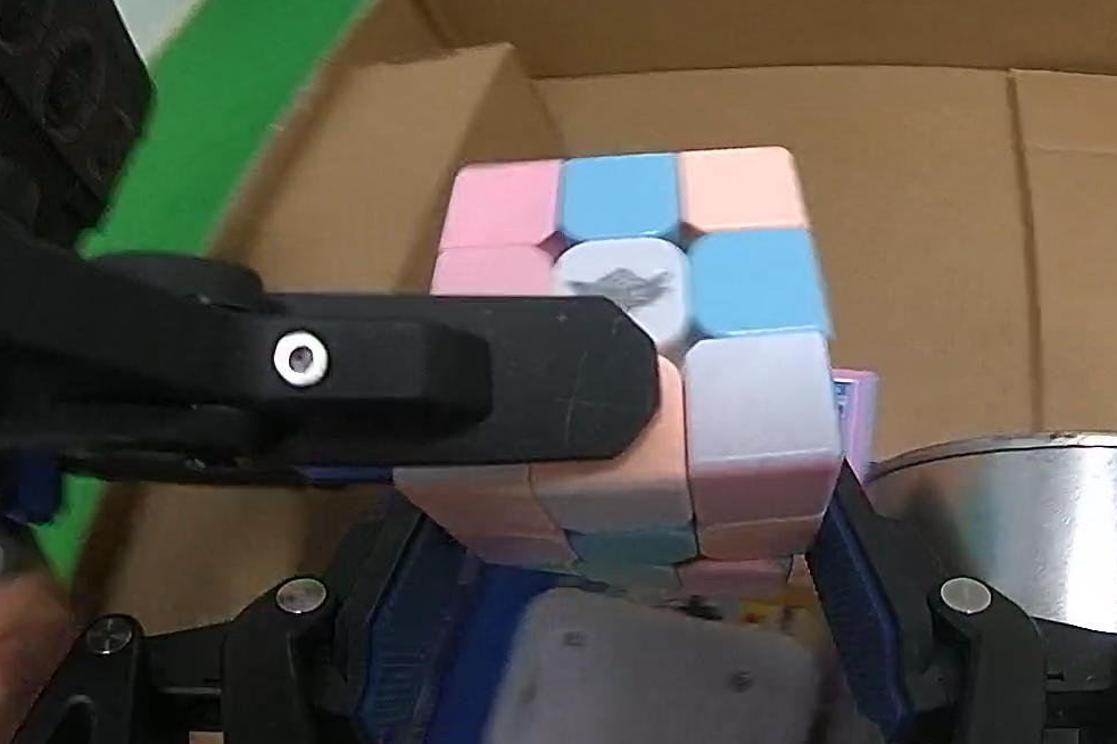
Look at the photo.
(1) If someone behind the camera can't find the pastel cube at (729,186), should I say check to the right or left of the silver cylinder at (1095,529)?
Solution: left
(2) If the robot visits the pastel cube at (729,186) first and then the silver cylinder at (1095,529), which way does it travel between them, right or left?
Solution: right
